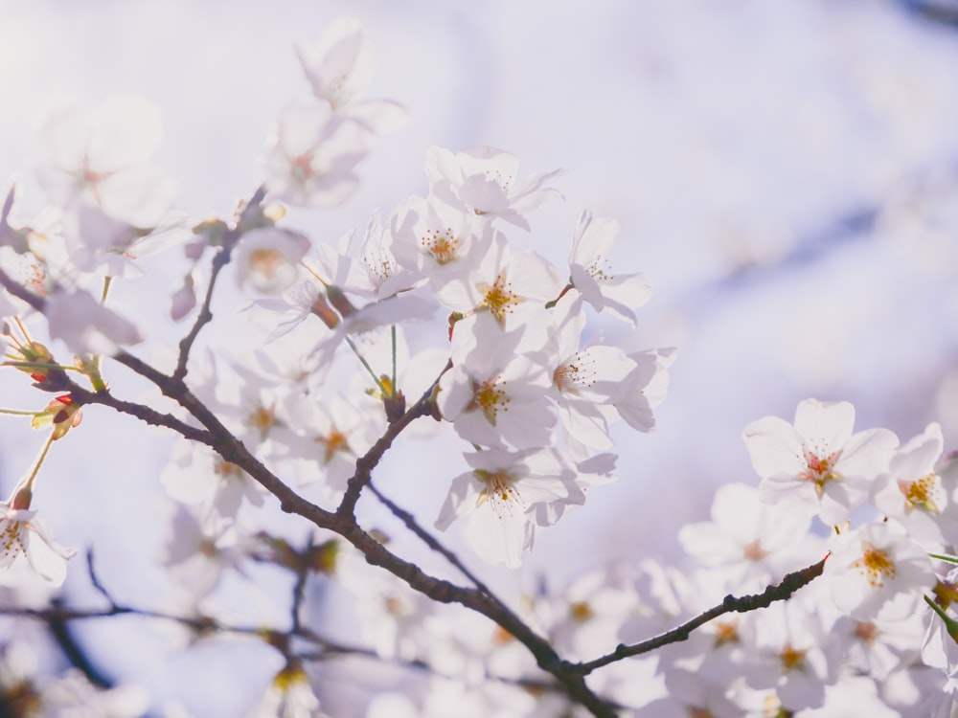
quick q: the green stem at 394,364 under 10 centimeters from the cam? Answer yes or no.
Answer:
no
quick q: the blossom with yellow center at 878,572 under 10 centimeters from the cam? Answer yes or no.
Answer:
no
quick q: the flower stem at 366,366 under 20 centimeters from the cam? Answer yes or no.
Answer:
no
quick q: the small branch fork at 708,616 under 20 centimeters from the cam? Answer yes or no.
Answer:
no
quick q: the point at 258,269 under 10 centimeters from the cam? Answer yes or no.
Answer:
no
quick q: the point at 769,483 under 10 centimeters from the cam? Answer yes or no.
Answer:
no
